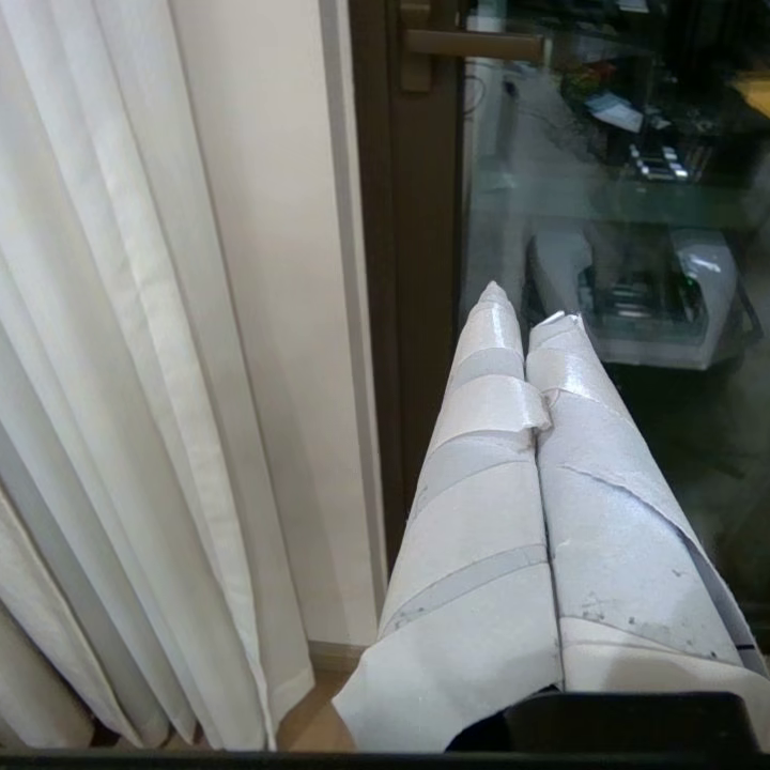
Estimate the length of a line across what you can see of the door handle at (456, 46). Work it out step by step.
True size ≈ 11.7 cm
Endpoints: (401, 46), (542, 46)
Apparent size = 542 - 401 = 141 px
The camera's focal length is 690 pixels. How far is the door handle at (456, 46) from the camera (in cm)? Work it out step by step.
Distance = focal length * true size / apparent size = 690 * 11.7 / 141 = 57.3 cm
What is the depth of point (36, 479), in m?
0.660
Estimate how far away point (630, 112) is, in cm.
66.4
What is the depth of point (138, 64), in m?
0.488
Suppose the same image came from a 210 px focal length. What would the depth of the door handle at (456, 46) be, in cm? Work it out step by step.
Distance = focal length * true size / apparent size = 210 * 11.7 / 141 = 17.4 cm
